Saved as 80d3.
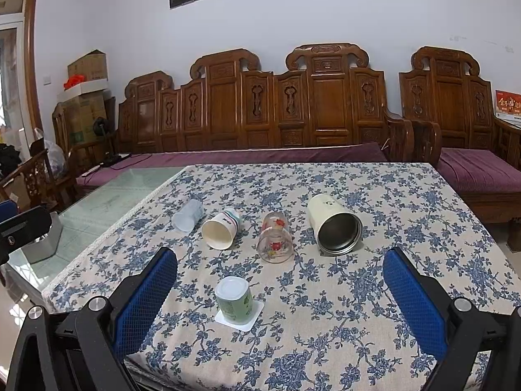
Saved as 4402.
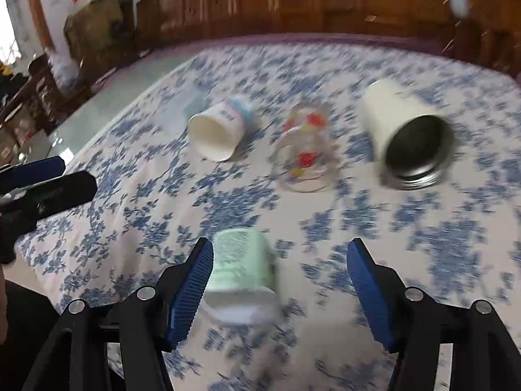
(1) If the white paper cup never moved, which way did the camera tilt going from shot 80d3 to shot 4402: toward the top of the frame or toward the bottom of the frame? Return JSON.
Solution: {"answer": "toward the bottom of the frame"}
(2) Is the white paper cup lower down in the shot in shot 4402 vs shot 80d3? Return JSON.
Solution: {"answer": "no"}
